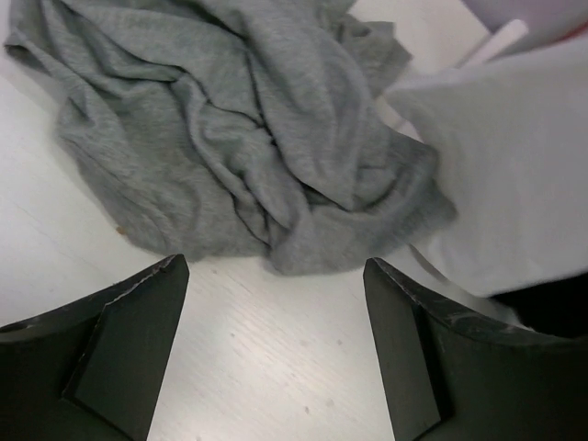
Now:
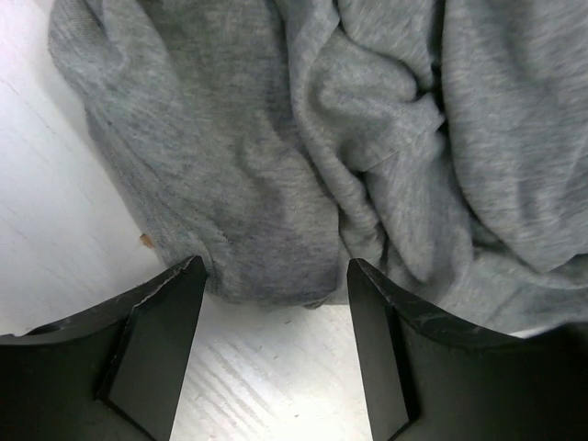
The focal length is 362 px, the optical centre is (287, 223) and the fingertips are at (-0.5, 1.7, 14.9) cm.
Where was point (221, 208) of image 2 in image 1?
[159, 195]
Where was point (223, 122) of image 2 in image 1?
[157, 156]
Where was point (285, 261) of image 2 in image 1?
[205, 223]
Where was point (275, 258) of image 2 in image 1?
[199, 222]
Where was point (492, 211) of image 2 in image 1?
[304, 173]
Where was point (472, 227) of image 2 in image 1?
[305, 191]
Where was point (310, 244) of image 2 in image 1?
[219, 214]
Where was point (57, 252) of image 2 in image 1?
[67, 242]
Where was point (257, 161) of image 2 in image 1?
[179, 173]
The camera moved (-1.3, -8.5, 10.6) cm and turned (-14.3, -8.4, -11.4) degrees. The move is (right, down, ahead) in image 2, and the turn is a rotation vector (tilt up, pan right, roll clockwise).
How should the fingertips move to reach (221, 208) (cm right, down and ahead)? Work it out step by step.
Match in image 1: (159, 195)
Lens distortion: small
Without the rotation = (159, 195) rotated by (14.3, 8.4, 11.4) degrees = (228, 83)
Disparity in y = 83 − 208 = -125 px
Pixels from centre = 83 − 223 = -140 px
Depth = (focal length × move down − pixels from centre × move ahead) / disparity = (362 × (-8.5) − (-140) × 10.6) / (-125) = (-3077 − (-1484)) / (-125) = -1593 / (-125) = 12.7 cm
Right of the camera = (x − centre x) × depth / focal length = (221 − 287) × 12.7 / 362 = -2.3 cm
Down from the camera = (y − centre y) × depth / focal length = (208 − 223) × 12.7 / 362 = -0.5 cm
From the fingertips = (right, down, depth) − fingertips = (-2.3, -0.5, 12.7) − (-0.5, 1.7, 14.9) = (-1.8, -2.2, -2.2) cm
Between the fingers? no
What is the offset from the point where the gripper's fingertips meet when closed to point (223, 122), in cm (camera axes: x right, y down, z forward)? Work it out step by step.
Match in image 1: (157, 156)
Lens distortion: small
Without the rotation = (157, 156) rotated by (14.3, 8.4, 11.4) degrees = (231, 40)
Disparity in y = 40 − 122 = -82 px
Pixels from centre = 40 − 223 = -183 px
Depth = (focal length × move down − pixels from centre × move ahead) / disparity = (362 × (-8.5) − (-183) × 10.6) / (-82) = (-3077 − (-1939.8)) / (-82) = -1137.2 / (-82) = 13.9 cm
Right of the camera = (x − centre x) × depth / focal length = (223 − 287) × 13.9 / 362 = -2.5 cm
Down from the camera = (y − centre y) × depth / focal length = (122 − 223) × 13.9 / 362 = -3.9 cm
From the fingertips = (right, down, depth) − fingertips = (-2.5, -3.9, 13.9) − (-0.5, 1.7, 14.9) = (-2.0, -5.6, -1.0) cm
Between the fingers? no
